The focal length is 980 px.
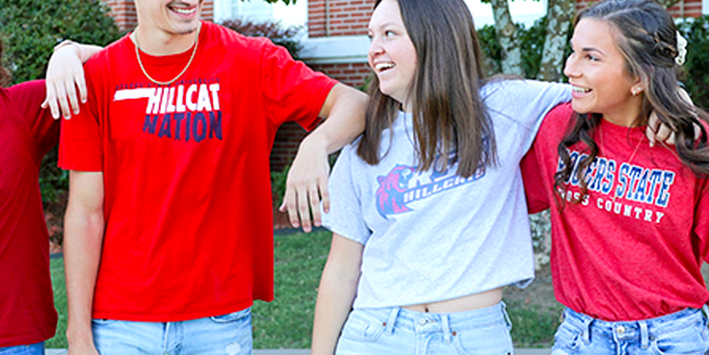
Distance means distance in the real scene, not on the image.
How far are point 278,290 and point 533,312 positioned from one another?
2031 millimetres

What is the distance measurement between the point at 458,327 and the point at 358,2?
10.6 meters

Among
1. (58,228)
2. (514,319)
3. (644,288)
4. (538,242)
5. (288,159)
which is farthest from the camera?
(288,159)

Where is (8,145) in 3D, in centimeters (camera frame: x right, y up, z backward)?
(-94, 9, -264)

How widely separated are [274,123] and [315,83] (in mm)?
188

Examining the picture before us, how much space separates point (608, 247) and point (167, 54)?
1.27 m

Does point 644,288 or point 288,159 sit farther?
point 288,159

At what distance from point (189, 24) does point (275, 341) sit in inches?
156

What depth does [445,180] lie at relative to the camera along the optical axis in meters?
2.44

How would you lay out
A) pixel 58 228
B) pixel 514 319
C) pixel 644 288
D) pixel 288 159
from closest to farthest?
pixel 644 288 < pixel 514 319 < pixel 58 228 < pixel 288 159

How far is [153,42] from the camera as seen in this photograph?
105 inches

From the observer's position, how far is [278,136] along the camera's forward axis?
1341 cm

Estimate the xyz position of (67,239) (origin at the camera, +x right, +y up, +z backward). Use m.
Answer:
(-0.78, -0.17, -2.62)

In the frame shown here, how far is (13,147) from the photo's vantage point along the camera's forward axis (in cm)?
265

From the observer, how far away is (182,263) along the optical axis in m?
2.61

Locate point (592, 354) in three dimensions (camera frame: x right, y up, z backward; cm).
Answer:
(57, -42, -238)

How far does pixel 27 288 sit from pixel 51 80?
571 mm

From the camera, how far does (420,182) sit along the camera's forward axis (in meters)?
2.46

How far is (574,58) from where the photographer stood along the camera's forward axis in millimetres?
2459

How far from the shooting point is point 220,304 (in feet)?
8.71

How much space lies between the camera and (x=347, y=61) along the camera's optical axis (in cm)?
1273

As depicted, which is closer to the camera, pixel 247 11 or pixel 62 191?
pixel 62 191

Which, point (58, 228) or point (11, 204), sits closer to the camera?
point (11, 204)
